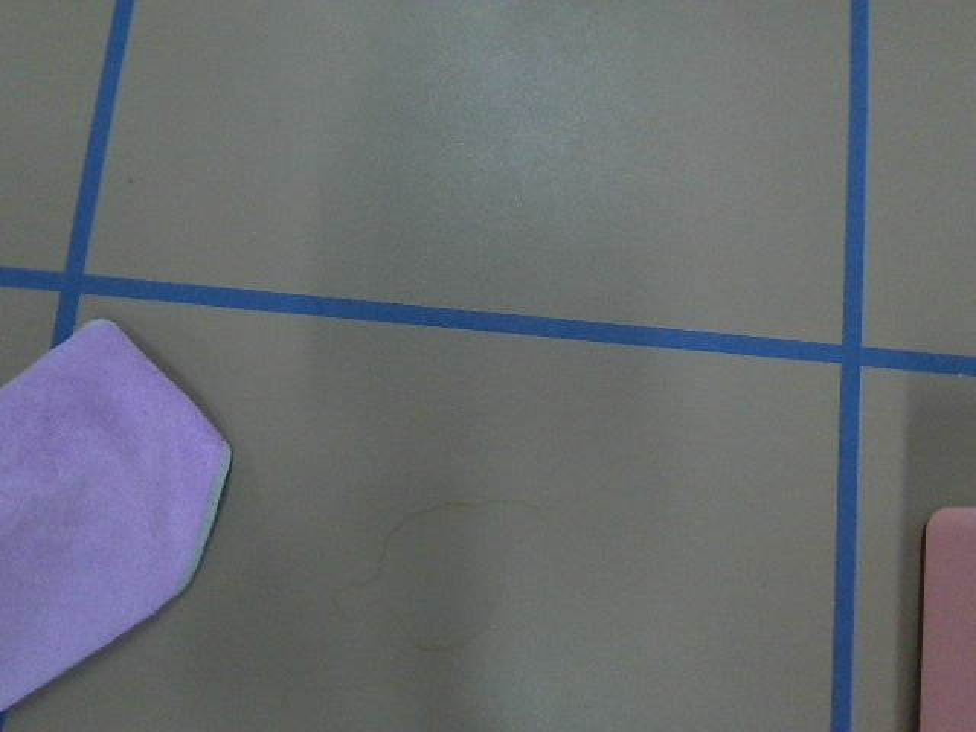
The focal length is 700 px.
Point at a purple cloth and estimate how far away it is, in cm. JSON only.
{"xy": [113, 465], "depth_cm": 32.7}
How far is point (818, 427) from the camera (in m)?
0.36
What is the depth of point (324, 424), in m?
0.35
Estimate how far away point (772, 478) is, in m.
0.35
